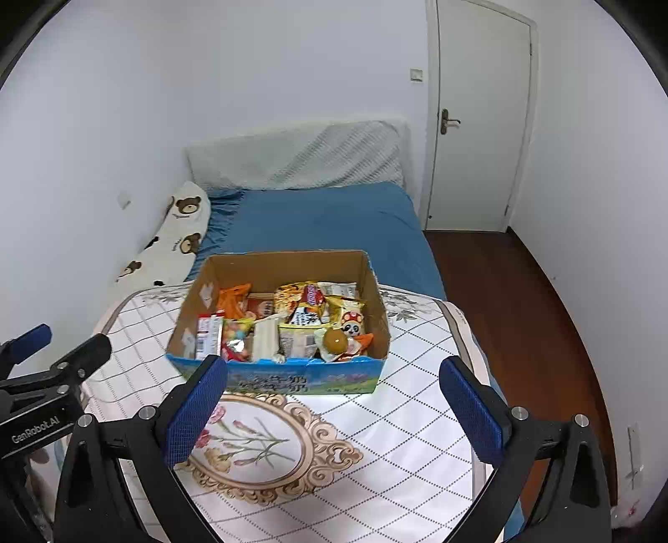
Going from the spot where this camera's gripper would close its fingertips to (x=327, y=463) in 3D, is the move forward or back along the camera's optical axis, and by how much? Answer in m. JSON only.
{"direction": "forward", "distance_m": 0.199}

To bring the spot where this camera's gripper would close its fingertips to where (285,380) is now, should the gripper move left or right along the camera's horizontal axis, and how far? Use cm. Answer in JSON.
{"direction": "left", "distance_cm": 7.2}

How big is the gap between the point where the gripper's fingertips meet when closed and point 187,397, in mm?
77

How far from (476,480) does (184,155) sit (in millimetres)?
2193

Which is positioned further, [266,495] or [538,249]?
[538,249]

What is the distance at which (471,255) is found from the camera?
1792mm

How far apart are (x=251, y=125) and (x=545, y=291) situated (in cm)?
242.7

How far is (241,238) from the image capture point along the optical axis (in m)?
1.292

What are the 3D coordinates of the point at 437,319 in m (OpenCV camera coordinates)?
(0.228, 0.084, 0.527)

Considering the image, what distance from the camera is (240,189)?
5.496 feet

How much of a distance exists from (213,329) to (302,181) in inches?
57.63

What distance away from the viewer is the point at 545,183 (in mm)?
1342

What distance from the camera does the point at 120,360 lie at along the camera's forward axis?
0.396 metres

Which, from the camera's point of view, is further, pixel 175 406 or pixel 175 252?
pixel 175 252

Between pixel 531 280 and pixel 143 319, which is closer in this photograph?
pixel 143 319

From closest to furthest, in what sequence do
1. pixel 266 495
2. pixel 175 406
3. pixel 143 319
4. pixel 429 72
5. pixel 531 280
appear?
pixel 175 406 < pixel 266 495 < pixel 143 319 < pixel 429 72 < pixel 531 280

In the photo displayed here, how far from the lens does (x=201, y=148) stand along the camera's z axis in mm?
1475

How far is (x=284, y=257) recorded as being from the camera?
0.501 metres

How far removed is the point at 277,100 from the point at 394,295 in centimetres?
145.4

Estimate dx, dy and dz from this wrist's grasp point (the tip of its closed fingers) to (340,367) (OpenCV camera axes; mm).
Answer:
(8, 77, 197)

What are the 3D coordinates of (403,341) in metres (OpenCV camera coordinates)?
(0.135, 0.117, 0.478)

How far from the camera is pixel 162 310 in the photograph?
1.616 ft

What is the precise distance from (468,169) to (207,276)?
1.904 metres

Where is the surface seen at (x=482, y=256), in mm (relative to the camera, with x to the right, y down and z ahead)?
(1165, -191, 1776)

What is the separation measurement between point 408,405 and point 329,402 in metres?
0.136

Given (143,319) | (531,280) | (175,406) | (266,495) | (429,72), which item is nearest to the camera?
(175,406)

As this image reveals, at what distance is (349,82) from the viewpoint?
1217mm
